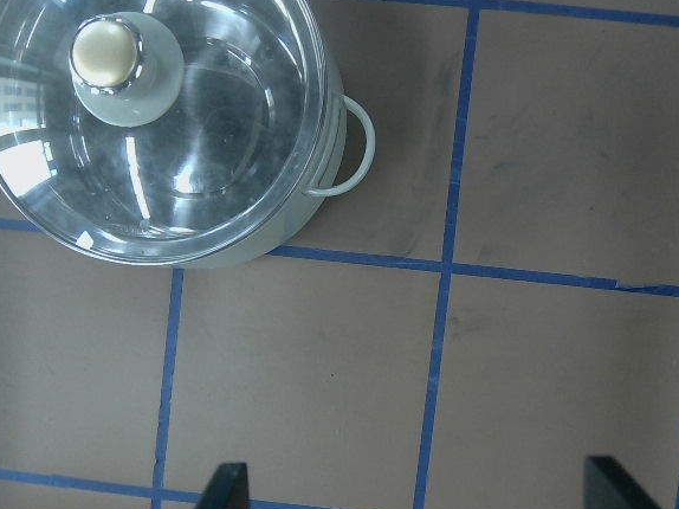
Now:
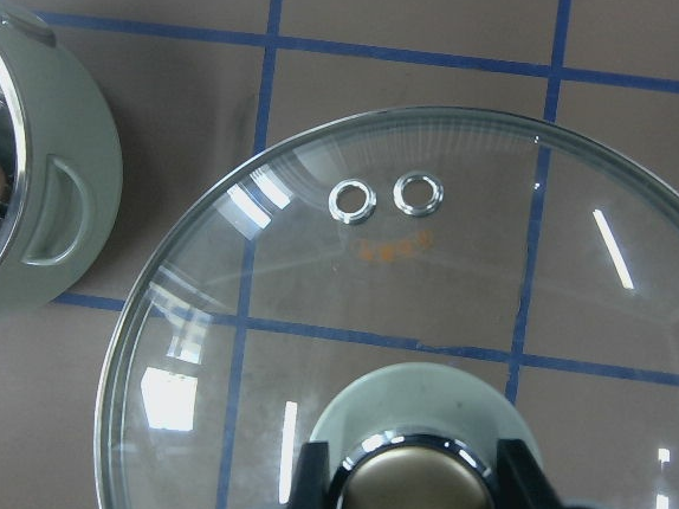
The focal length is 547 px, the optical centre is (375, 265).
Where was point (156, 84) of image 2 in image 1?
[365, 44]
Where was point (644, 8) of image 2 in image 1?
out of view
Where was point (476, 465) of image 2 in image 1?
moved
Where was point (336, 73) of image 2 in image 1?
[536, 31]
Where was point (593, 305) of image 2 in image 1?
out of view
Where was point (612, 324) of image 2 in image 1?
out of view
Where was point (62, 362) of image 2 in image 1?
[270, 312]
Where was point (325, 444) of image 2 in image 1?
moved
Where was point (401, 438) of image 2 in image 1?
out of view
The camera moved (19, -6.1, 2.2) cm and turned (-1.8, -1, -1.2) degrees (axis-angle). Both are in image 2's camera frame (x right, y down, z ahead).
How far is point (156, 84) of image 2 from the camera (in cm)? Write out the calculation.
Same point in image 1: (365, 44)
Lens distortion: small
With the camera's turn undone = (365, 44) rotated by (1.8, 1, 1.2) degrees = (379, 24)
Parallax in x = 379 - 156 = 223 px
Pixels from centre = 379 - 375 = 4 px
Depth = (focal length × move right - pixels from centre × move ahead) / parallax = (547 × 19 - 4 × 2.2) / 223 = (10393 - 8.8) / 223 = 10384.2 / 223 = 46.6 cm
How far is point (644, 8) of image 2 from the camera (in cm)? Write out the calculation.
Same point in image 1: out of view, so can't triangulate
Depth ≈ 43.9 cm
